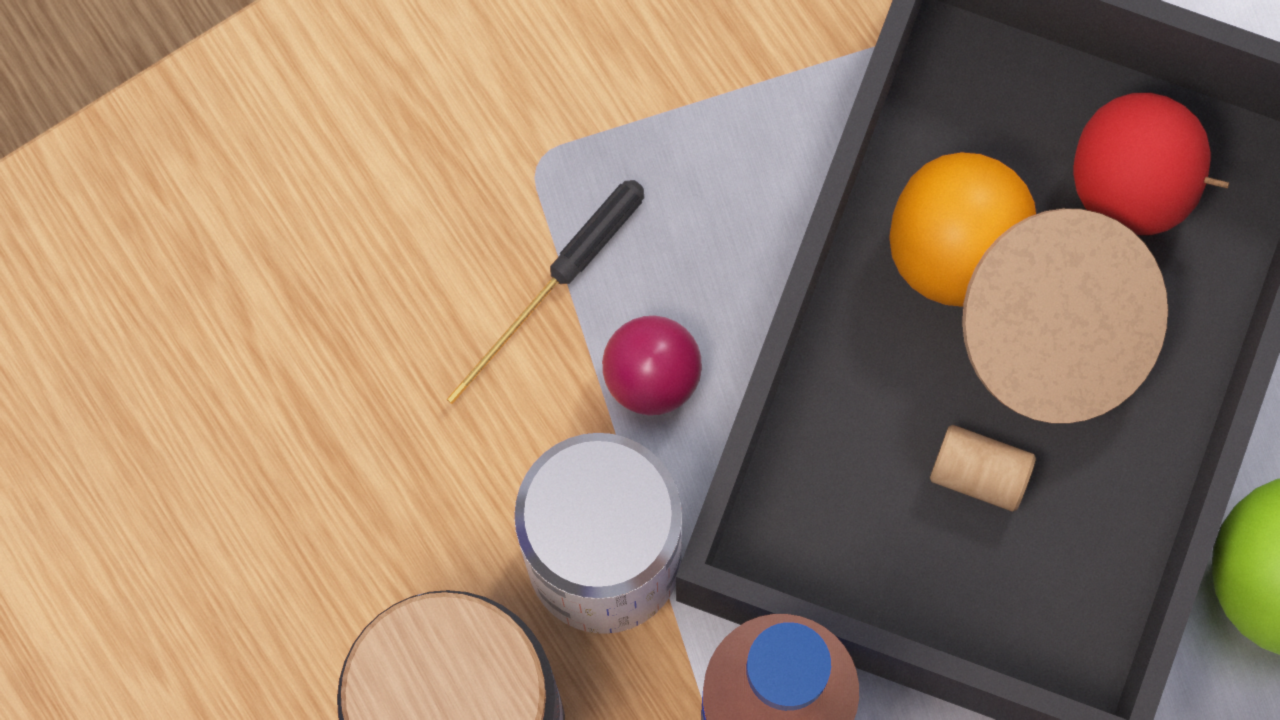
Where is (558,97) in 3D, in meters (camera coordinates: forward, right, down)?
(1.474, -0.036, -0.116)

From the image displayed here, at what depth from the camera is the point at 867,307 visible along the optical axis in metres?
1.449

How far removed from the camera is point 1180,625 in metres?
1.347

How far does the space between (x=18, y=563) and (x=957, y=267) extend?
0.421 meters

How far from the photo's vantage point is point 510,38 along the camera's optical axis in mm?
1479

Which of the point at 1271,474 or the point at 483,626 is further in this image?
the point at 1271,474

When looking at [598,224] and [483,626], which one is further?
[598,224]

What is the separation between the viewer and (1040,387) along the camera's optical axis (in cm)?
140.2

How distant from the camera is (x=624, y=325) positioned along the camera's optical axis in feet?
4.661

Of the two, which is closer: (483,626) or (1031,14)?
(483,626)

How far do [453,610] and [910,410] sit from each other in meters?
0.262

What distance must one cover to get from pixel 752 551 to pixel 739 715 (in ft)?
0.602

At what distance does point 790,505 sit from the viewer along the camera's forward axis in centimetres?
143.2

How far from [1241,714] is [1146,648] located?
0.220 ft

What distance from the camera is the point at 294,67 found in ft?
4.848

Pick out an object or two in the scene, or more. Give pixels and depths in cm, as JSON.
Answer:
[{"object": "coaster", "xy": [1065, 315], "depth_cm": 140.0}, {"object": "can", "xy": [600, 532], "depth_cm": 131.0}]

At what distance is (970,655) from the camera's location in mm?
1418

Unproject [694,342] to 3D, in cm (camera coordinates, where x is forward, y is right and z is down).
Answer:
(142.0, 2.3, -0.7)
